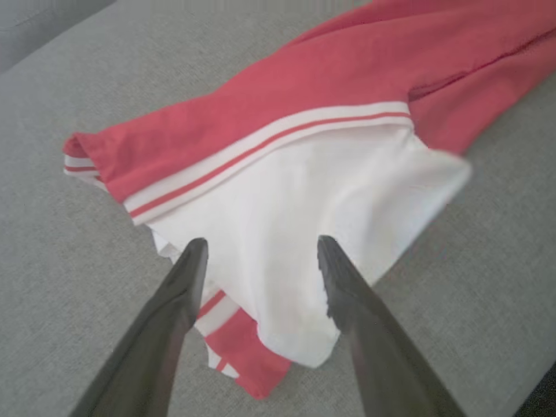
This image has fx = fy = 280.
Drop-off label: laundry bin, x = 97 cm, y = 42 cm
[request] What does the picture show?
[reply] A crumpled red and white garment lies on a grey surface, with two dark gripper fingers in front of it.
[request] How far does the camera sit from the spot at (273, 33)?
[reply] 22.8 centimetres
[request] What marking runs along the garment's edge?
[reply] red and white stripes
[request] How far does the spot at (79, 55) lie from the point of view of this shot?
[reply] 24.6 centimetres
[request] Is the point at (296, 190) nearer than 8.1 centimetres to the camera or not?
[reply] No
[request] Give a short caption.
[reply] Gripper over a crumpled garment
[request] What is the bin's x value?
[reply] 97 cm
